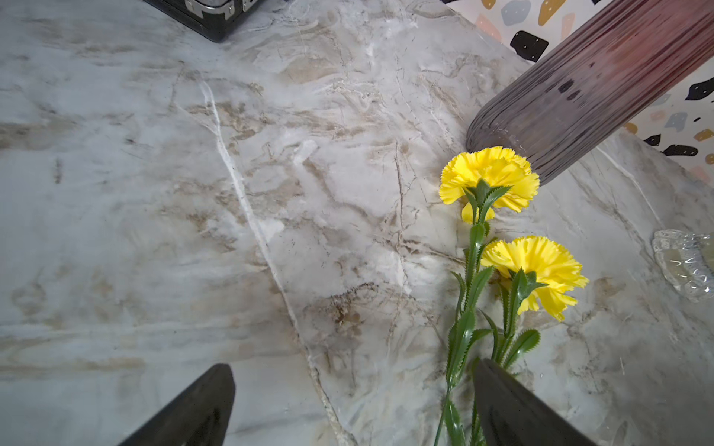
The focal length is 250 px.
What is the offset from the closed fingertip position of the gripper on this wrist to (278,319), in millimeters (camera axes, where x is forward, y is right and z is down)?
(72, -49, 4)

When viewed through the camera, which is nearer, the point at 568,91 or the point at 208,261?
the point at 208,261

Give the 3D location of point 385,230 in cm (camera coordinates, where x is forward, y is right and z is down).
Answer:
(21.5, 2.8, -0.1)

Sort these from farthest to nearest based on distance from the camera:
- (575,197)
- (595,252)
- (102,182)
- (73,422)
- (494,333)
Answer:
(575,197), (595,252), (494,333), (102,182), (73,422)

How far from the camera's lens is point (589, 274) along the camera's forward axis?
0.276 m

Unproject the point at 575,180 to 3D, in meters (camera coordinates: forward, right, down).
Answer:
(0.327, 0.292, -0.063)

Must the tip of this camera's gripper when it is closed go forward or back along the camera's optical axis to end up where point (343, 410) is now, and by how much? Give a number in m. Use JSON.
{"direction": "forward", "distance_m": 0.066}

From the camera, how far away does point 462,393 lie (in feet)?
0.619

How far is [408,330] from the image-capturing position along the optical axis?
7.56 inches

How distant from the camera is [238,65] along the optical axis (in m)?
0.225

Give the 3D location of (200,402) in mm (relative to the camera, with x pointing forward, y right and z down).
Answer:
(75, -45, 48)

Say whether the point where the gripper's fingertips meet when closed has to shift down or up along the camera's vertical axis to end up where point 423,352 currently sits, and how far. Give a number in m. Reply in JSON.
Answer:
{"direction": "down", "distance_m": 0.035}

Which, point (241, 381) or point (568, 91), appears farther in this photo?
point (568, 91)

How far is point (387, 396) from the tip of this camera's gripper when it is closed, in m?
0.097

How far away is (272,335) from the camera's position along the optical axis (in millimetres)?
163

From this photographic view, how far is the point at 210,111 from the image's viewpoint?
0.662ft

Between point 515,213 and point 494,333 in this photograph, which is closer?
point 494,333

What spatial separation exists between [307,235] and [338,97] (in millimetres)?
141

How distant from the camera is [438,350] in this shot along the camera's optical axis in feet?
0.637

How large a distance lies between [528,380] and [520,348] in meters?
0.051

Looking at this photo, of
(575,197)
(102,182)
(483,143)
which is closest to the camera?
(102,182)

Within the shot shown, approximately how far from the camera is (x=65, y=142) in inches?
6.44

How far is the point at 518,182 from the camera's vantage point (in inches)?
8.00

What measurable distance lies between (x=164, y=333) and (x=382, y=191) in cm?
18.3

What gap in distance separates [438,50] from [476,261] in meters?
0.276

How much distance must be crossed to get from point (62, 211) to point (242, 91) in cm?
14.5

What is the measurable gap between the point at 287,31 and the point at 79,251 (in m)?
0.250
